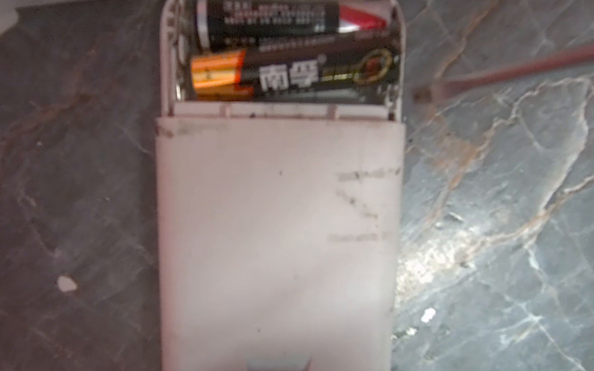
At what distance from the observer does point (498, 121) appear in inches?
3.75

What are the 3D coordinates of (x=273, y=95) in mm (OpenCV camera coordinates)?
(-5, -18, 78)

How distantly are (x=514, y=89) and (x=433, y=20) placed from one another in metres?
0.03

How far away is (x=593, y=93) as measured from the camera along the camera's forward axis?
97 mm

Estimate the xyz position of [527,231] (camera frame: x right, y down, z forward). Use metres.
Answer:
(0.060, 0.012, 0.097)

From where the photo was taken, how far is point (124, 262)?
9.0 cm

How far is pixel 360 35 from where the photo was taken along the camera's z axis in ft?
0.26

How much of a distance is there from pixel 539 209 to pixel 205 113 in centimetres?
8.7

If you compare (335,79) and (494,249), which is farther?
(494,249)

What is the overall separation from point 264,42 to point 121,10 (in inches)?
1.52

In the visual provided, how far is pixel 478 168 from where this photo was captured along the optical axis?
95 millimetres

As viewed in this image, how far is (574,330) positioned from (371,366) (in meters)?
0.06

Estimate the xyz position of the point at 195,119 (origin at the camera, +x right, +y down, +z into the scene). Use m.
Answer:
(-0.021, -0.012, 0.073)

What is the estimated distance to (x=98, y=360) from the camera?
0.09 m

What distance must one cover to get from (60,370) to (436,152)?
113 millimetres

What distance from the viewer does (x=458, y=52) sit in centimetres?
9.3

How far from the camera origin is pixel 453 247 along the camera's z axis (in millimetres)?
96

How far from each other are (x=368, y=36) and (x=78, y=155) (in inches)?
2.91

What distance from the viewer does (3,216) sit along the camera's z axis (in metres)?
0.09
